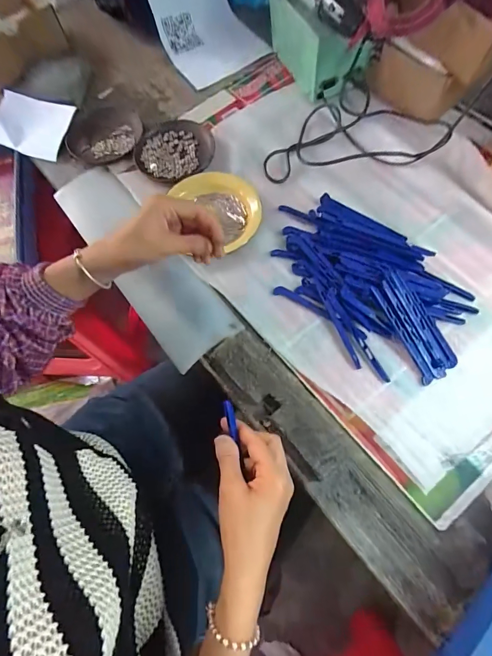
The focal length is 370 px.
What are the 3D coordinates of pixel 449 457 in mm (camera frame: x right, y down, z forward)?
(208, 132, 379)

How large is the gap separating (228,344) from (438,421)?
0.240 meters

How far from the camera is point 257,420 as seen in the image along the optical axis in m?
0.410

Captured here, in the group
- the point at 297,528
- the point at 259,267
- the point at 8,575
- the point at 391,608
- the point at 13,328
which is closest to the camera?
the point at 8,575

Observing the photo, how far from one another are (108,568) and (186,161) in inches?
19.62

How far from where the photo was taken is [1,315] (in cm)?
38.7

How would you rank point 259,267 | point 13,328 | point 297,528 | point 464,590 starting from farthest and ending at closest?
1. point 297,528
2. point 259,267
3. point 13,328
4. point 464,590

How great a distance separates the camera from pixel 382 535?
0.361m

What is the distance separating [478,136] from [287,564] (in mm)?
973

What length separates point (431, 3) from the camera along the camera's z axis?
43.1 cm

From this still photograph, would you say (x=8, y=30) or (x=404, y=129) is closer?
(x=404, y=129)

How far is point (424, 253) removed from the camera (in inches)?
17.81

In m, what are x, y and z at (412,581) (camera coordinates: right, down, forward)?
(0.156, 0.237, 0.346)

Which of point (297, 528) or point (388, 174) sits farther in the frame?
point (297, 528)

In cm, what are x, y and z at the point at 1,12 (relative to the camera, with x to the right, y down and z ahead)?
(-38.9, -50.2, 59.0)

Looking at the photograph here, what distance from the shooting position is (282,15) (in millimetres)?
546

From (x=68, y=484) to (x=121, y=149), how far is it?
46.4cm

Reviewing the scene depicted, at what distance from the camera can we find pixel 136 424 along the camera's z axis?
50.1cm

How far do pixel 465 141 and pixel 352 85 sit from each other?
0.191 meters

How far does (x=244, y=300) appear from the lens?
1.489 feet

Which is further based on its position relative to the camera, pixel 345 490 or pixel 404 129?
pixel 404 129

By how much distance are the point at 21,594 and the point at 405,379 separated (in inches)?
15.11

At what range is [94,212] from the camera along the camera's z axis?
541 millimetres
